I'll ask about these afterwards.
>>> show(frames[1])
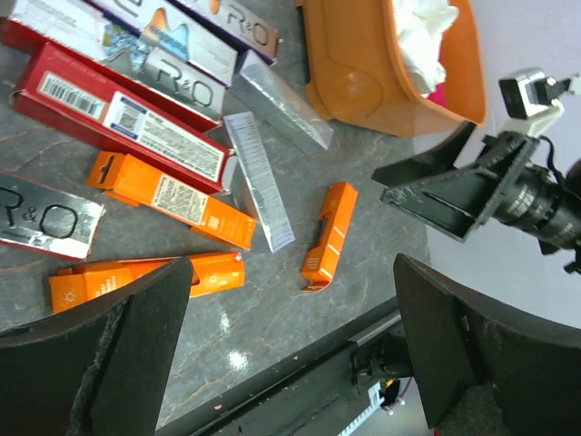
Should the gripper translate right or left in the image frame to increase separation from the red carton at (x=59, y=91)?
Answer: right
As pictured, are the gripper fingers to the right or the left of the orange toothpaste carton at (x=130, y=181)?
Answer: right
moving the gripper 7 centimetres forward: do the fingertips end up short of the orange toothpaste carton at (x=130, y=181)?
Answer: Yes
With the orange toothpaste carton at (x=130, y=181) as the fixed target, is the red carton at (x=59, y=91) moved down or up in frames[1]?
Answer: down
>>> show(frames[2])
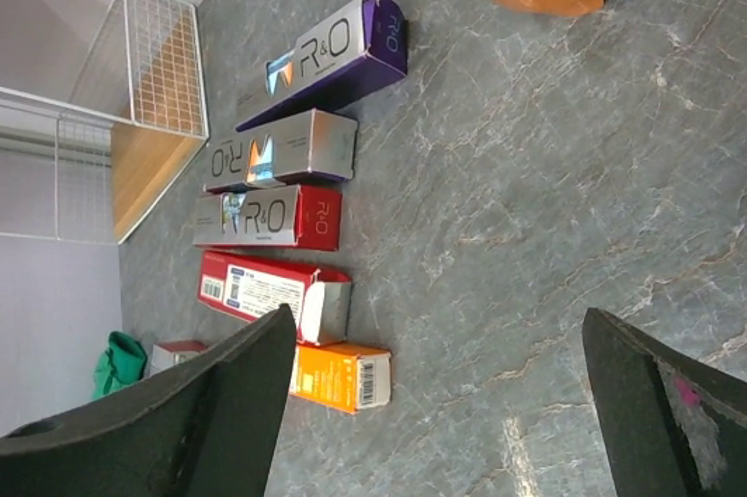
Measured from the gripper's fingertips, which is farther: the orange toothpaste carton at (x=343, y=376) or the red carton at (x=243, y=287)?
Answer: red carton
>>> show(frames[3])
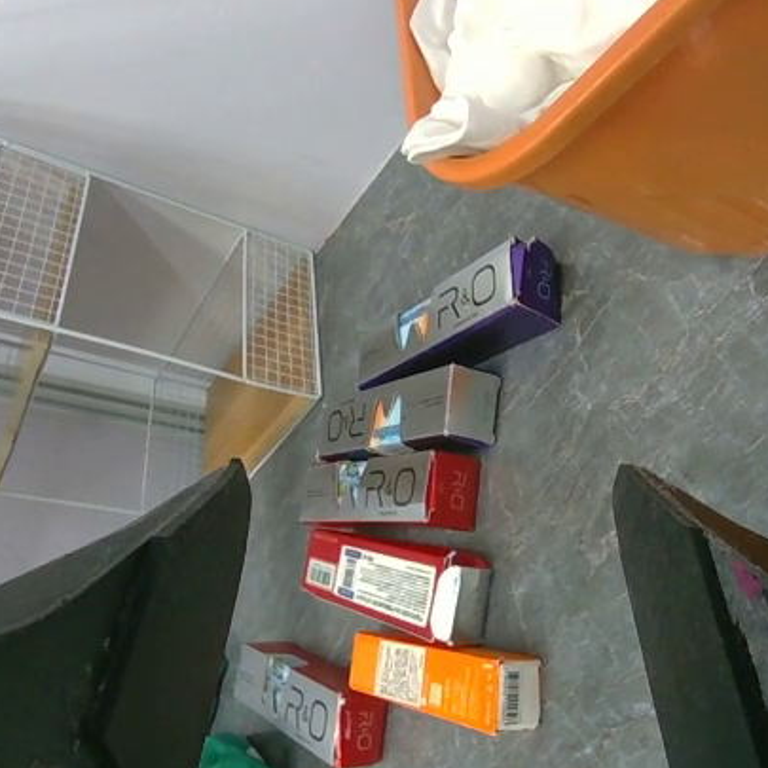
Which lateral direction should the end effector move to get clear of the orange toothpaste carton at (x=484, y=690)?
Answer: left
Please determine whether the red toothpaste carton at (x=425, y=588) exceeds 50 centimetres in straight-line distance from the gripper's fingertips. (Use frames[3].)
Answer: No
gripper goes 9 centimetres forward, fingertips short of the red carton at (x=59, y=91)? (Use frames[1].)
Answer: Yes
